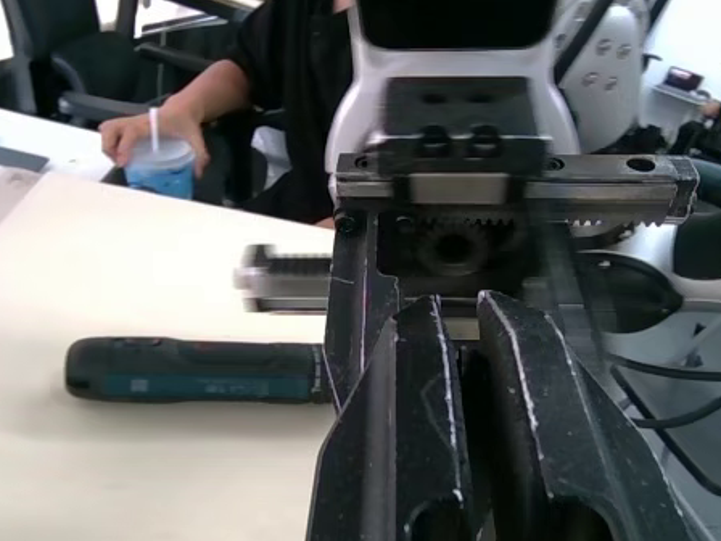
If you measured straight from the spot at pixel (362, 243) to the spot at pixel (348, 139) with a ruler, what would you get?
It's about 3 centimetres.
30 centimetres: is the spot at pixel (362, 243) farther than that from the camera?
No
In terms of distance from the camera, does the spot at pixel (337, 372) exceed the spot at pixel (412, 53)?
No
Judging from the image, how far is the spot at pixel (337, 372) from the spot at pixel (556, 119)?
About 8 centimetres apart.
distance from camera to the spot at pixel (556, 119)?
Roughly 15 centimetres from the viewpoint.
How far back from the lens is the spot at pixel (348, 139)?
Depth: 16 centimetres.
